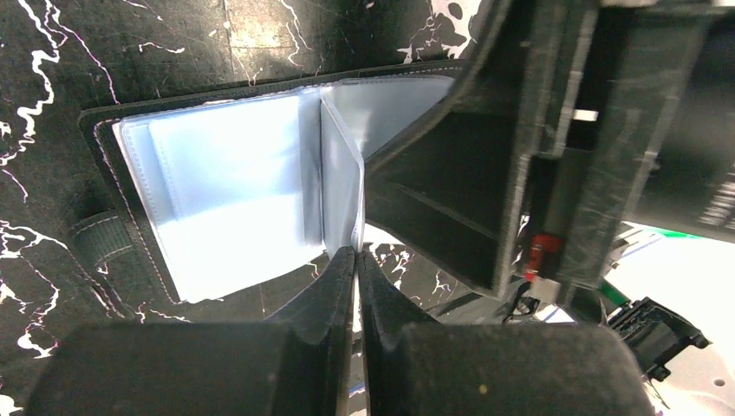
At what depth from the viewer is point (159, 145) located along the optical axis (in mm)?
134

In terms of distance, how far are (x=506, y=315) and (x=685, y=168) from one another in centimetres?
39.0

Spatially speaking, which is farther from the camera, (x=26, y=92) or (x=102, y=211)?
(x=102, y=211)

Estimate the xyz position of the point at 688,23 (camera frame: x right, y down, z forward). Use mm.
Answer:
(58, -33, 66)

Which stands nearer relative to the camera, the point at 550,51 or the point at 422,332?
the point at 422,332

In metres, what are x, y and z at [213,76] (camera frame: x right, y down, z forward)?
(-0.052, -0.048, 0.132)

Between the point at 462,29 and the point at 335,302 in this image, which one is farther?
the point at 462,29

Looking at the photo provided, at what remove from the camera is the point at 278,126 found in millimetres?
152

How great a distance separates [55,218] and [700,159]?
197 millimetres

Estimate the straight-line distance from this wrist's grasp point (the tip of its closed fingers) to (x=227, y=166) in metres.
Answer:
0.063

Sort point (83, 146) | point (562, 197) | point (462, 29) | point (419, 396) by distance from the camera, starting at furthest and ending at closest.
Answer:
point (462, 29), point (83, 146), point (562, 197), point (419, 396)

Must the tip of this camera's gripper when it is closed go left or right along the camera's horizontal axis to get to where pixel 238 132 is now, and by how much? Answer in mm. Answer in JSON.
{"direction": "left", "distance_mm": 45}

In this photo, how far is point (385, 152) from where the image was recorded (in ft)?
0.444

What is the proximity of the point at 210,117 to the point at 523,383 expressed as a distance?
0.135 m

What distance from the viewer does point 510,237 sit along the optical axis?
10.8 centimetres

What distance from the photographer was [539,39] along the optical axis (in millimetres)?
78

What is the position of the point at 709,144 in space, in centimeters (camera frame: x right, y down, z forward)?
(7.8, -1.5, 8.3)

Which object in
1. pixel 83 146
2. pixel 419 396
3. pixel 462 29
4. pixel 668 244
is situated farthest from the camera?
pixel 668 244

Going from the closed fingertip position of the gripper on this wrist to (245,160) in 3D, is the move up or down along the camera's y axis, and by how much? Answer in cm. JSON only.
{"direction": "up", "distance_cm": 3.9}

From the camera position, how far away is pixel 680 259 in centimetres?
60.8

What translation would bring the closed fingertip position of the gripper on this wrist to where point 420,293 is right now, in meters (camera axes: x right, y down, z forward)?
(0.052, 0.049, 0.159)

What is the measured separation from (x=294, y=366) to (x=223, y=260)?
0.494 ft

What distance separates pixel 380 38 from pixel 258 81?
5.3cm

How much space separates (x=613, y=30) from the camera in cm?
7.7

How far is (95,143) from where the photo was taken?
4.99 inches

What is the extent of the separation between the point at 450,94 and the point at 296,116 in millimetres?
73

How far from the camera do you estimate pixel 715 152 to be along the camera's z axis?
0.272ft
